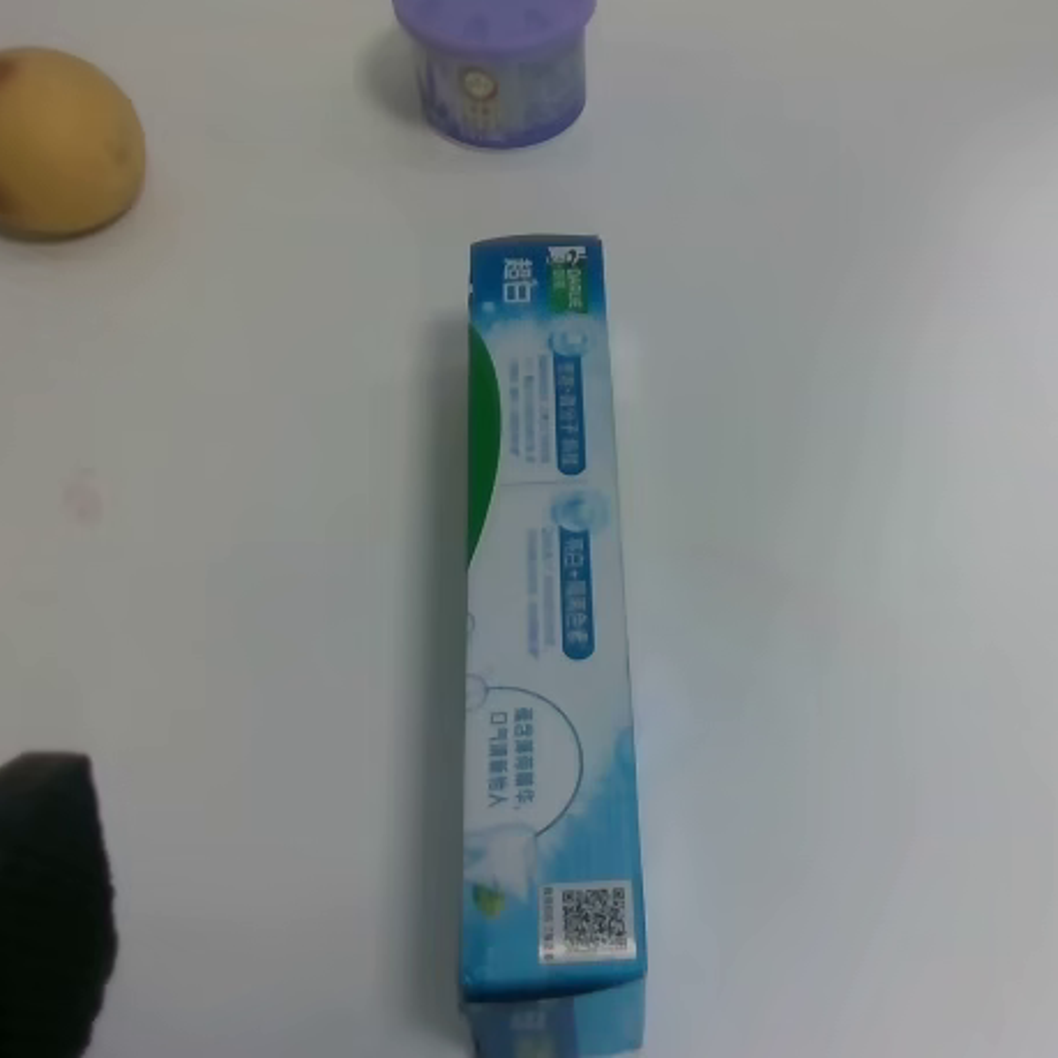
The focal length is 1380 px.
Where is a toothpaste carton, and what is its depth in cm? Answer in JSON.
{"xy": [545, 646], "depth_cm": 33.9}
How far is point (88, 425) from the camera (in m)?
0.449
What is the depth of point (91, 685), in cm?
39.1
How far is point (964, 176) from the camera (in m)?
0.532
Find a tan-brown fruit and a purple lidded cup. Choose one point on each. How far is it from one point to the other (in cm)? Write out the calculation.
Tan-brown fruit: at (38, 141), depth ≈ 46.1 cm
Purple lidded cup: at (499, 47), depth ≈ 48.6 cm
Difference across the image ≈ 15.4 cm
Depth difference = 48.6 - 46.1 = 2.5 cm
Straight-line distance = √(difference across the image² + depth difference²) = √(15.4² + 2.5²) = 15.6 cm
